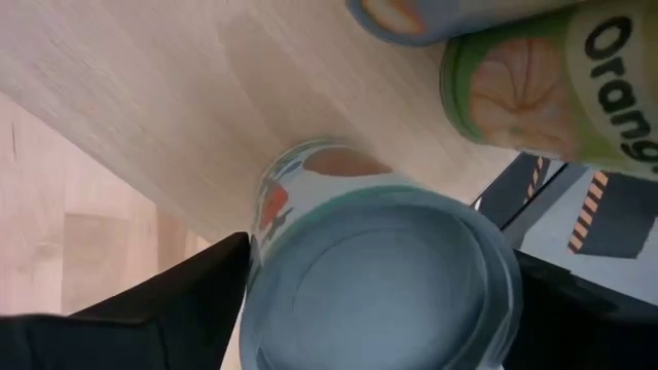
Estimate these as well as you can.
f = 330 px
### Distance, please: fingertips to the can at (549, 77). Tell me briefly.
7.8 cm from the fingertips.

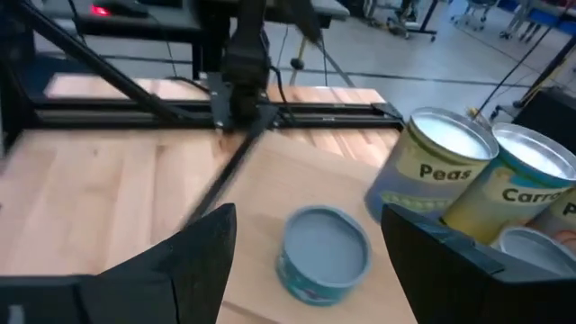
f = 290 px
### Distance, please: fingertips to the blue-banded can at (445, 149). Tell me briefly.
14.4 cm from the fingertips.

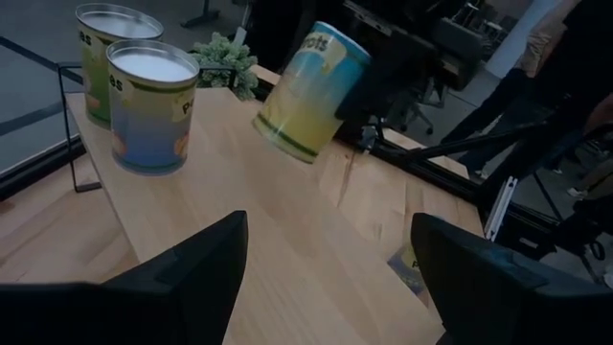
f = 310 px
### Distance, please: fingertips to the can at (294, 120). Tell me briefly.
16.7 cm from the fingertips.

